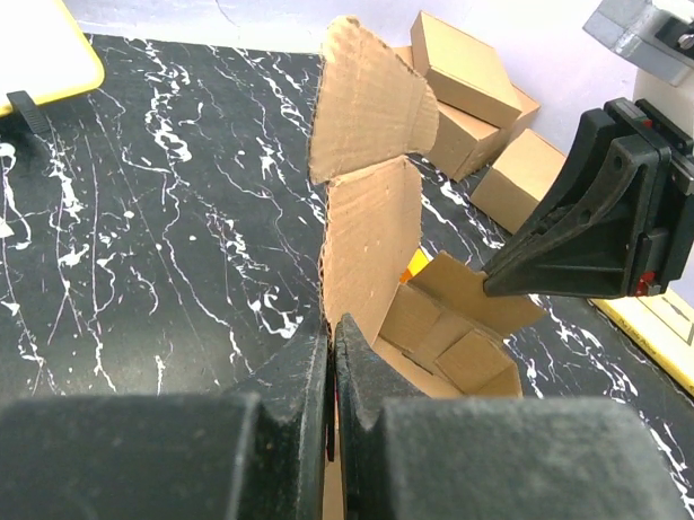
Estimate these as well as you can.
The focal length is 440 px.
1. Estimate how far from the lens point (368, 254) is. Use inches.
It's about 6.8 inches away.
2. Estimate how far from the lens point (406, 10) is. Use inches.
It's about 28.0 inches away.
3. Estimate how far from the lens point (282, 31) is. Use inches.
It's about 23.7 inches away.
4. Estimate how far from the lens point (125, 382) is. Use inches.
It's about 9.8 inches away.
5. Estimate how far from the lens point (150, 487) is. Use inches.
It's about 1.1 inches away.
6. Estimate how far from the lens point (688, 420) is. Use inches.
It's about 17.5 inches away.
